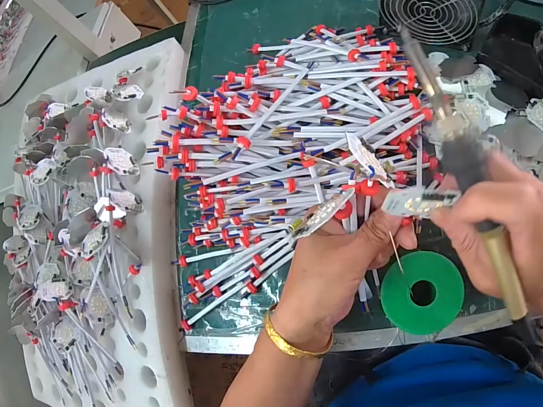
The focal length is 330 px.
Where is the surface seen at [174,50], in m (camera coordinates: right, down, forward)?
(-0.154, -0.220, 0.441)

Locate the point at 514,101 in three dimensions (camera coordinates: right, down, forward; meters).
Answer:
(0.266, -0.117, 0.285)

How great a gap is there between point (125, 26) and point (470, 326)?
2.944ft

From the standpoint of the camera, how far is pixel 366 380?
372 millimetres

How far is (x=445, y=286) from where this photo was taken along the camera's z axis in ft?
0.764

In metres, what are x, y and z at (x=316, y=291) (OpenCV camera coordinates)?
(0.029, 0.059, 0.214)

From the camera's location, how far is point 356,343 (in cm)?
31.1

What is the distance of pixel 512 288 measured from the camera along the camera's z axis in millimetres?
147

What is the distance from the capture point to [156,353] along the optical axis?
34.2 cm

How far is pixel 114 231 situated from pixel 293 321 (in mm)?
251

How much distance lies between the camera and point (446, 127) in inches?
12.28

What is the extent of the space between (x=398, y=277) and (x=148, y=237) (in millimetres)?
279

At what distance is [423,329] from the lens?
0.232m

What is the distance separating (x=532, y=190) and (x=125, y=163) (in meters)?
0.406

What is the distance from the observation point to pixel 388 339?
299 mm

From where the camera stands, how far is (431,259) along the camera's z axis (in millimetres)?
240
